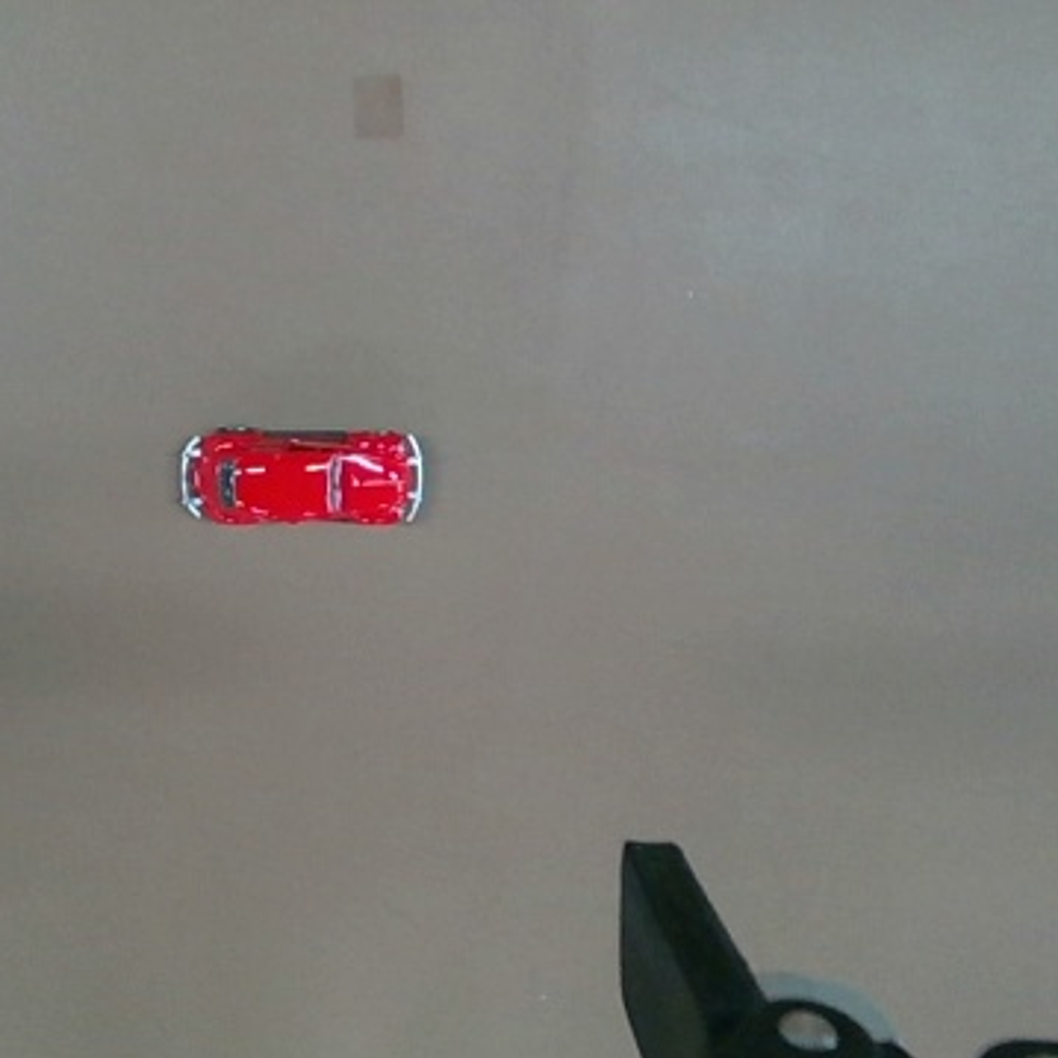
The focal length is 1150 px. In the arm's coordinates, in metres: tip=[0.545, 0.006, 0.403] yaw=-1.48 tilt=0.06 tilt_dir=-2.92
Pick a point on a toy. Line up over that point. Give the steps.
Toy: at (302, 475)
Where the gripper would land: (335, 452)
Offset right in the picture ≈ -0.017 m
Offset up in the picture ≈ -0.010 m
Picture right, in the arm's axes = (cos(yaw), sin(yaw)) = (cos(-1.48), sin(-1.48)) = (0.091, -0.996)
Picture up, in the arm's axes = (-sin(yaw), cos(yaw)) = (0.996, 0.091)
Move = offset right × picture right + offset up × picture up = -0.017 × (0.091, -0.996) + (-0.010) × (0.996, 0.091) = (-0.012, 0.016) m
Goal = tip + move = (0.545, 0.006) + (-0.012, 0.016) = (0.533, 0.022) m
Distance to move = √((-0.012)² + 0.016²) = 0.02000 m
Already lined up (within 0.02 m)? 0.02000 ≥ 0.02, so no
